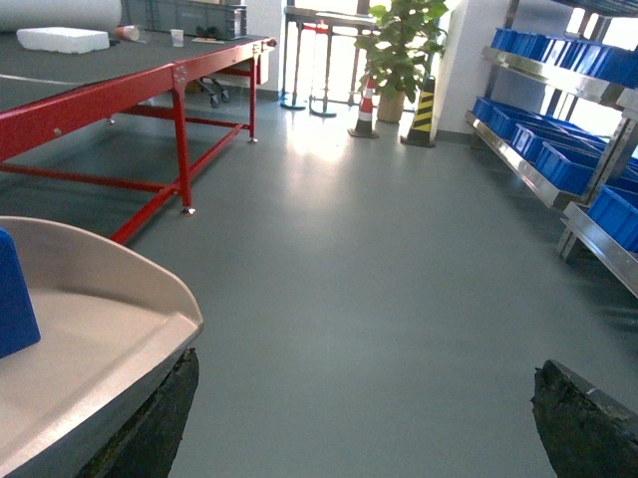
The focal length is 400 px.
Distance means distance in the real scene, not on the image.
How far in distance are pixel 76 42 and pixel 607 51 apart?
98.47 inches

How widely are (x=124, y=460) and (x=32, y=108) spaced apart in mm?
1330

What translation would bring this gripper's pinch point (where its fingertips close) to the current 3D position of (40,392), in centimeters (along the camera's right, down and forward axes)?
(-18.0, 6.3, 13.3)

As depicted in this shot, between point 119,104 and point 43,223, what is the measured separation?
4.526 ft

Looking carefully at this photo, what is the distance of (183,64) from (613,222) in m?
2.15

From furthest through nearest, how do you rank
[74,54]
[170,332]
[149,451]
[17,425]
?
1. [74,54]
2. [170,332]
3. [17,425]
4. [149,451]

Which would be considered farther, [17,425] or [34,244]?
[34,244]

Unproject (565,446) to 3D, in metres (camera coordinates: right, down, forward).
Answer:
(0.056, 0.047, 0.093)

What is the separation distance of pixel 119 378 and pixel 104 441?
0.657 ft

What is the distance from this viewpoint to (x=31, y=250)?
11.20 inches

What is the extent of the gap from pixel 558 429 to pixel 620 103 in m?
2.30

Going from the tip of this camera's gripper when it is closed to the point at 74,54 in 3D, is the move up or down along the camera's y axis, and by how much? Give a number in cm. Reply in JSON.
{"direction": "up", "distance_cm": 91.5}

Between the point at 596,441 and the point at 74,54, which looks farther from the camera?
the point at 74,54

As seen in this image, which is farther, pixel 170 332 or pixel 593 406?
pixel 170 332

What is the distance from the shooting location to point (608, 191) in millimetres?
1835

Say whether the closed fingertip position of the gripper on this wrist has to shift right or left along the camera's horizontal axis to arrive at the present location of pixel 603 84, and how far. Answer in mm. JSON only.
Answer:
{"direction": "right", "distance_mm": 1321}

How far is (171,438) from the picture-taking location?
85 millimetres

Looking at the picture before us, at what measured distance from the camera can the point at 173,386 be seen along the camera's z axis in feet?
0.27

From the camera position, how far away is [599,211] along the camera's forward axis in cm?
188.9

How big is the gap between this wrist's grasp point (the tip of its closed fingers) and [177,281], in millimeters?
228

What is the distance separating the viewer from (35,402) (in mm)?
228

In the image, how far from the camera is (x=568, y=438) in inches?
3.66

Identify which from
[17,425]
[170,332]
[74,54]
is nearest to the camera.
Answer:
[17,425]

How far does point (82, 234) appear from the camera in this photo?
28.9 centimetres

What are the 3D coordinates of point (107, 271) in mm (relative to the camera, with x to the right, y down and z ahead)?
(-165, 17, 295)

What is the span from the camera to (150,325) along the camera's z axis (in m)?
0.29

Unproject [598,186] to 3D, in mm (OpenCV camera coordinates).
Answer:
(1429, -326, 2078)
